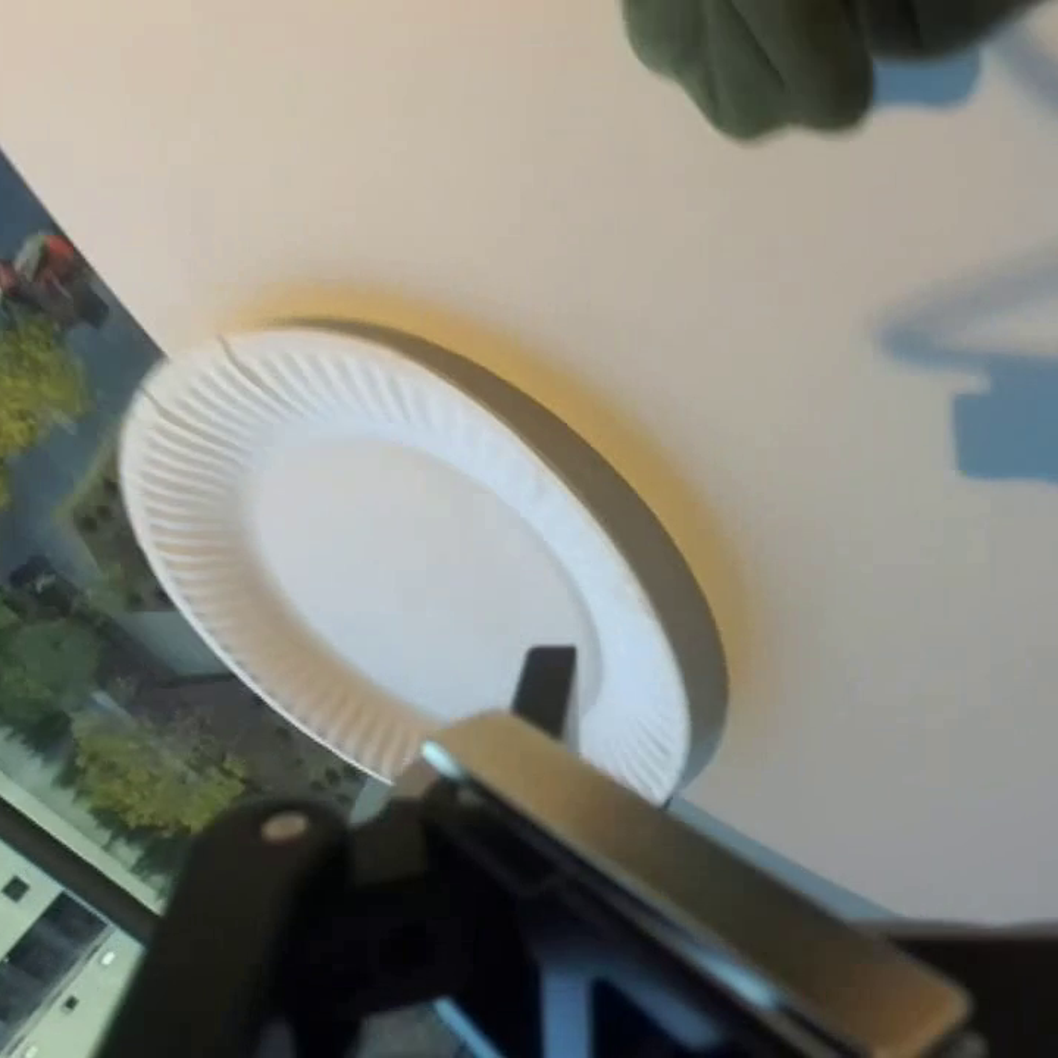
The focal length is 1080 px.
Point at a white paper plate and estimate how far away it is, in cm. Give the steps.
Position in the image: (376, 545)
Edges: (154, 370), (696, 769)
Span in pixels = √((696 - 154)² + (769 - 370)²) = 673 px
Physical span ≈ 22.0 cm
Distance = focal length × physical span / span in pixels = 1080 × 22.0 / 673 = 35.3 cm
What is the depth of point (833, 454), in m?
0.293
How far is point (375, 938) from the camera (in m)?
0.107
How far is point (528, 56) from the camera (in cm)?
25.1
